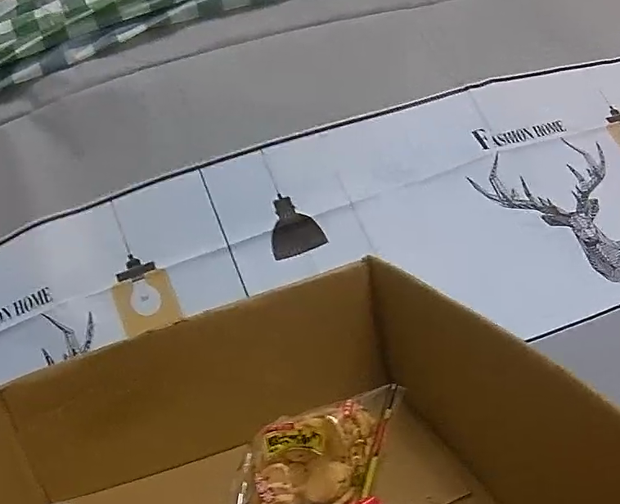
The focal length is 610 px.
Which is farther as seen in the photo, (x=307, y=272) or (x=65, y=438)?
(x=307, y=272)

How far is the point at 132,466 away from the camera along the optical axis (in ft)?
1.290

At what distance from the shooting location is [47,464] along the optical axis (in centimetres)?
37.7

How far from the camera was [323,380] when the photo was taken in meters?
0.417

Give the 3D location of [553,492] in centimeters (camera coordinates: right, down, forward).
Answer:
(11.2, 9.9, 24.1)

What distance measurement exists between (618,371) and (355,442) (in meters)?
0.248

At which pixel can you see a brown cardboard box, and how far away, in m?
(574, 391), 0.213 m

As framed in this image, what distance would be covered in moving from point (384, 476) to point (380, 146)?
0.409 m

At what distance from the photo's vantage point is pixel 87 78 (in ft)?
2.040

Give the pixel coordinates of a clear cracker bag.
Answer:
(309, 459)

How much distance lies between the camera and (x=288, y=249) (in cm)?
63.0

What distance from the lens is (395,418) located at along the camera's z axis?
0.395m

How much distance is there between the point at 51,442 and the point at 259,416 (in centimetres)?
14.6

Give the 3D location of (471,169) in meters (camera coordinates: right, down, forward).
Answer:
(0.179, -0.095, 0.660)

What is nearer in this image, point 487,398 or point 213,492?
point 487,398

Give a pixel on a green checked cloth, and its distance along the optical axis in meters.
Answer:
[129, 9], 0.633 meters

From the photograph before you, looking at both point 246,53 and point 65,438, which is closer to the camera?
point 65,438

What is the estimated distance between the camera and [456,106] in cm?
68.7

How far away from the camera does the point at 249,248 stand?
0.627 metres

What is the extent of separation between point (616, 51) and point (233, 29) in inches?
20.27

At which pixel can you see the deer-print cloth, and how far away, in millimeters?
[579, 213], 629 millimeters
